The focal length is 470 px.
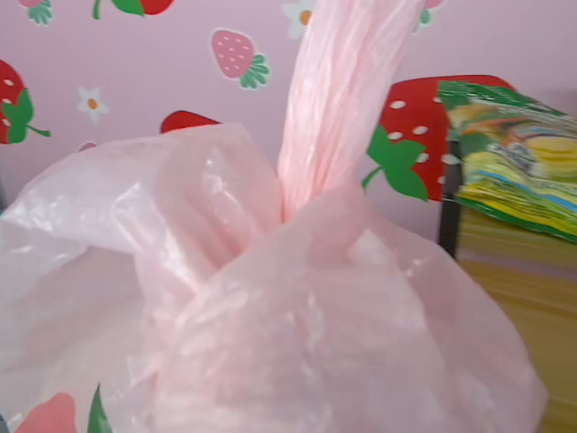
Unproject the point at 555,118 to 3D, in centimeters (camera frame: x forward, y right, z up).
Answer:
(35.6, 18.6, 6.9)

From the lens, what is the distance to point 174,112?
702 mm

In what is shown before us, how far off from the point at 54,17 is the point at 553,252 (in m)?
0.70

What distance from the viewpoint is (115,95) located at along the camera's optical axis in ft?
2.33

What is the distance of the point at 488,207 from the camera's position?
0.983 ft

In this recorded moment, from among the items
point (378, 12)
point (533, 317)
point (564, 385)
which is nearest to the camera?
point (378, 12)

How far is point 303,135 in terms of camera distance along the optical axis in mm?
102

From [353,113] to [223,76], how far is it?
58.5 centimetres

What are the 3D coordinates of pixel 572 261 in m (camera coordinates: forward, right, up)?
(0.311, 0.163, -0.020)

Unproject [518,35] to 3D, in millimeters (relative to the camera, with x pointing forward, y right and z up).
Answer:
(531, 251, 190)

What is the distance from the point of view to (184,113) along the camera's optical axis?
69.8cm

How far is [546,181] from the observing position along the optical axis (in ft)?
0.98

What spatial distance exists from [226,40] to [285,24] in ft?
0.28

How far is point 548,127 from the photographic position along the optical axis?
339 millimetres

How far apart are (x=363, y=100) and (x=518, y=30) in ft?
1.70

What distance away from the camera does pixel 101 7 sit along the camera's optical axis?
0.63 m

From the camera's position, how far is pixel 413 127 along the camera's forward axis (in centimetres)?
62.0

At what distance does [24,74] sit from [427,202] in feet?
2.21

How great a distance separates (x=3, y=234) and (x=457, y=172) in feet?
0.92

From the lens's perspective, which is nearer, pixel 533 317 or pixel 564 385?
pixel 564 385

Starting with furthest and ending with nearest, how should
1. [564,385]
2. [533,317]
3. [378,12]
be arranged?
[533,317] → [564,385] → [378,12]
